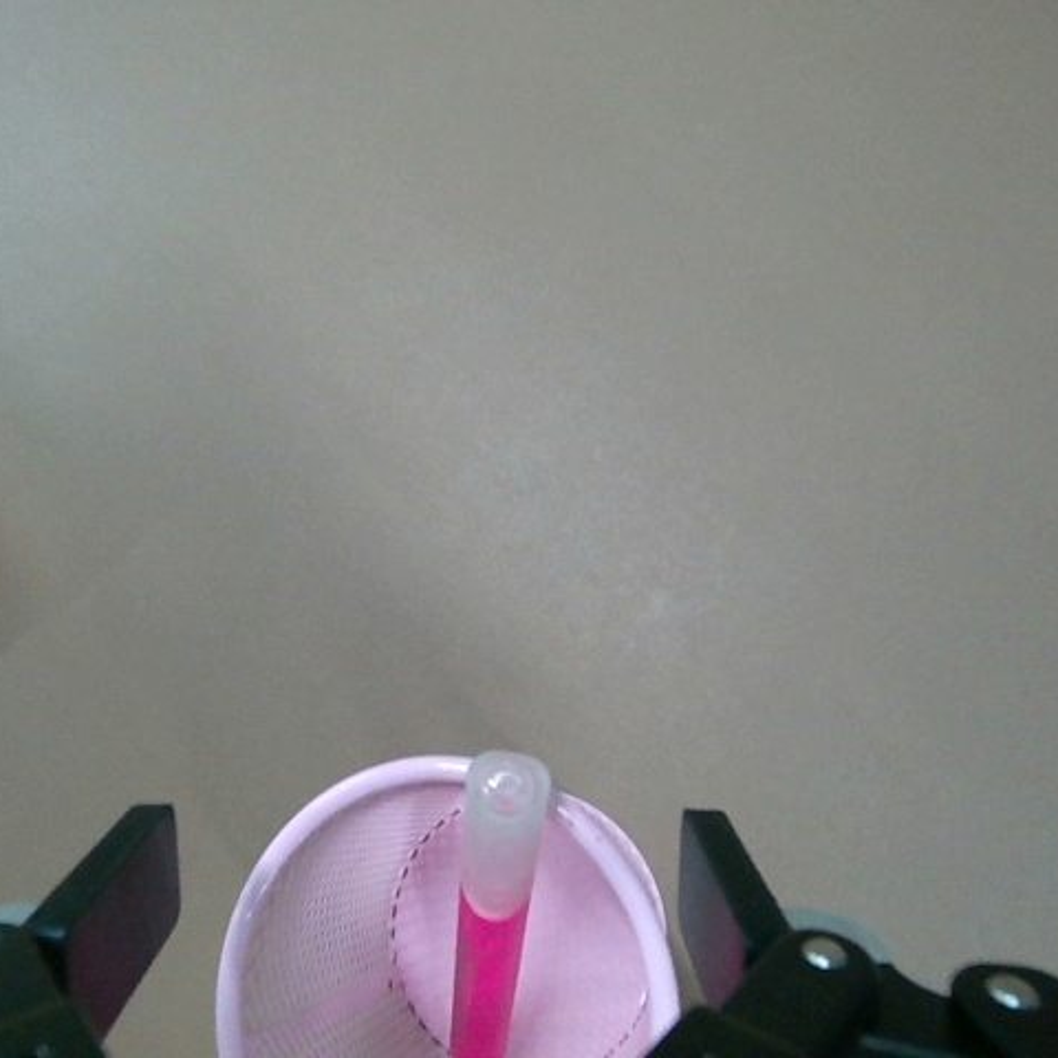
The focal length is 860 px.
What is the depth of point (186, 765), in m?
0.287
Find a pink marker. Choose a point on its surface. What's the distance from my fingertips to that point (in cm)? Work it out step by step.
Where the fingertips would meet: at (430, 861), depth ~ 16.4 cm
Pink marker: at (510, 783), depth ~ 15.7 cm
Forward = object depth - fingertip depth = 15.7 - 16.4 = -0.7 cm
Right of the fingertips ~ 1.5 cm
Down from the fingertips ~ -1.7 cm
Straight-line distance = sqrt(forward**2 + right**2 + down**2) = sqrt((-0.7)**2 + 1.5**2 + (-1.7)**2) = 2.4 cm
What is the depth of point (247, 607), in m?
0.299
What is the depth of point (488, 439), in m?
0.298
